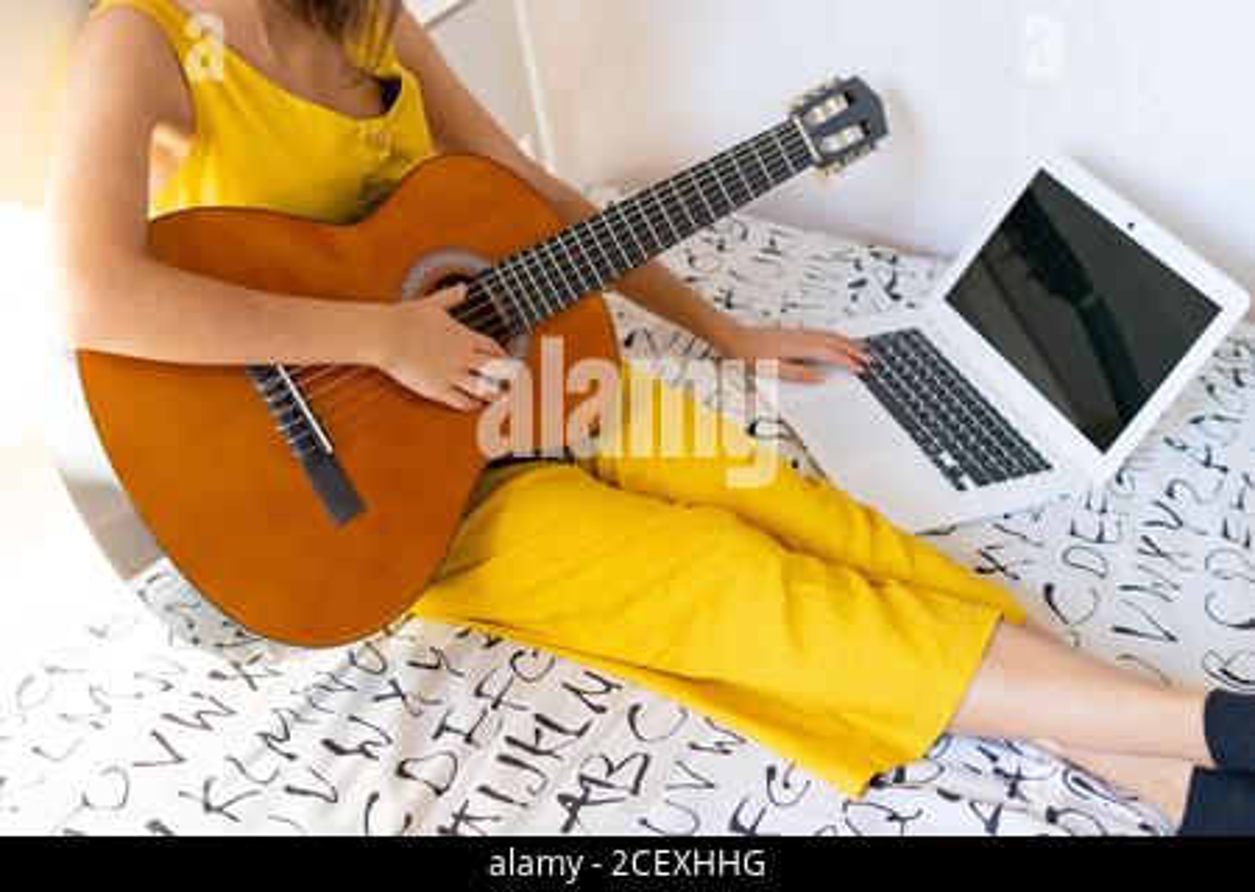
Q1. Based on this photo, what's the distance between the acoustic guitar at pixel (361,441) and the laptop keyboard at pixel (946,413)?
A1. 0.66 meters

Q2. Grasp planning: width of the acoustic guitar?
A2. 0.33 meters

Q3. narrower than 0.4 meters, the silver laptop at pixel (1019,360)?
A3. yes

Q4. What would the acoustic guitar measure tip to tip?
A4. 0.79 meters

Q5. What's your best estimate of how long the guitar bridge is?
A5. 0.17 meters

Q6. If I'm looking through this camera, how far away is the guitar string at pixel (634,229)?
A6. 1.76 meters

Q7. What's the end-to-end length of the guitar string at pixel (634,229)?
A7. 0.59 meters

